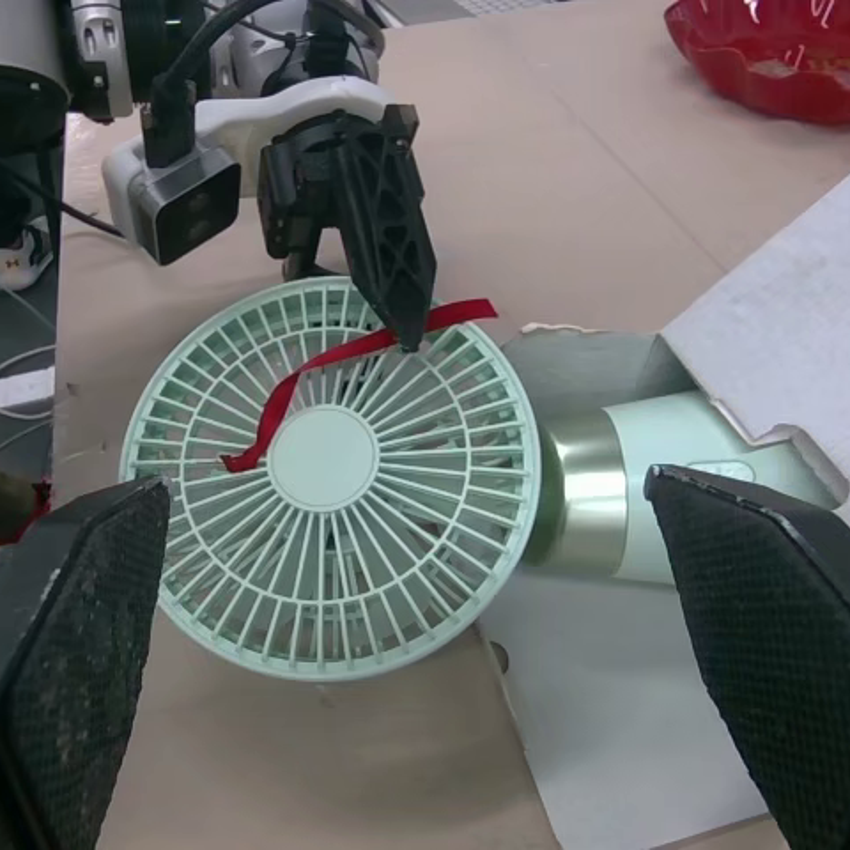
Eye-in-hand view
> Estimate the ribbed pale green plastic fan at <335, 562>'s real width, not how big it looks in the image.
13.9 cm wide.
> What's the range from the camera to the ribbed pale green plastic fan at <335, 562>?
Depth: 22.0 cm.
